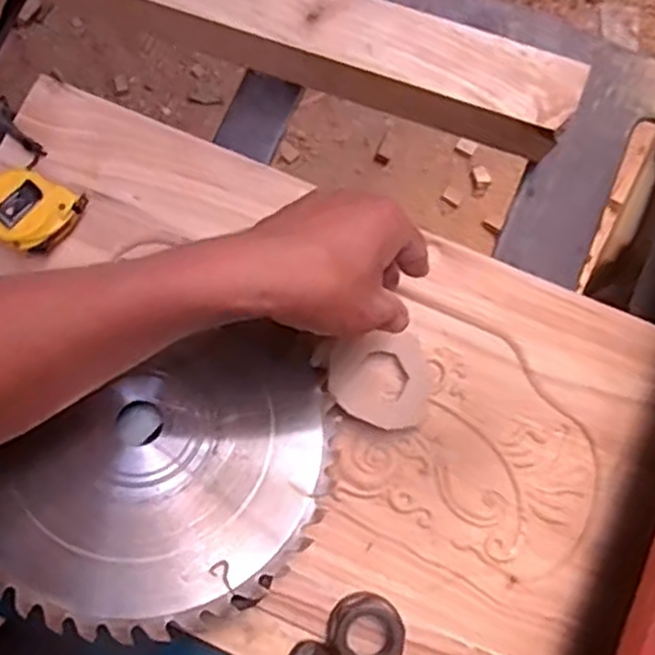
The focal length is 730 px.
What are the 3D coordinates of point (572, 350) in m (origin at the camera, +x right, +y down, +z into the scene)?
(0.166, 0.016, 0.539)

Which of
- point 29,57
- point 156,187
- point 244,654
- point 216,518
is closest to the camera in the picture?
point 216,518

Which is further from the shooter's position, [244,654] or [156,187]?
[156,187]

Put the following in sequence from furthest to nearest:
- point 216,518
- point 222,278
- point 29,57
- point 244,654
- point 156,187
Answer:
point 29,57
point 156,187
point 244,654
point 216,518
point 222,278

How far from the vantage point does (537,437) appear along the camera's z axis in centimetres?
52.7

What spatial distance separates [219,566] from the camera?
41.2 centimetres

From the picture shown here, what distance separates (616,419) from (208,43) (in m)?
1.26

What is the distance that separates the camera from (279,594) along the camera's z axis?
0.48 m

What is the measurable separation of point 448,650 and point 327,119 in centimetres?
117.6

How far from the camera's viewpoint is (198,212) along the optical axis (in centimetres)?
52.6

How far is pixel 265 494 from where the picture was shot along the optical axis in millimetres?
436

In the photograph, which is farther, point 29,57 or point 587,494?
point 29,57

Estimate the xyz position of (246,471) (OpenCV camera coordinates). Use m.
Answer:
(-0.050, 0.087, 0.442)

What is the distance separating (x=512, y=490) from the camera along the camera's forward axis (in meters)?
0.52

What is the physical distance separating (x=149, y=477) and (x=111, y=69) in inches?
50.30

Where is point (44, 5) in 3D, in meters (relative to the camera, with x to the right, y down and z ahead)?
(-0.615, -0.699, 1.510)

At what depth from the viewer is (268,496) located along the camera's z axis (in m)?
0.43

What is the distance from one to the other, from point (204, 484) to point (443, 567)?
0.18 metres

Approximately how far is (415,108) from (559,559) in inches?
13.28

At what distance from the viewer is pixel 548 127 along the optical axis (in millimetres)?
566

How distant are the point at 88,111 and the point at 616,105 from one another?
425mm

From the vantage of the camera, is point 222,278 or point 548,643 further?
point 548,643

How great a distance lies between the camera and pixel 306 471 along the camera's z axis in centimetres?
44.5
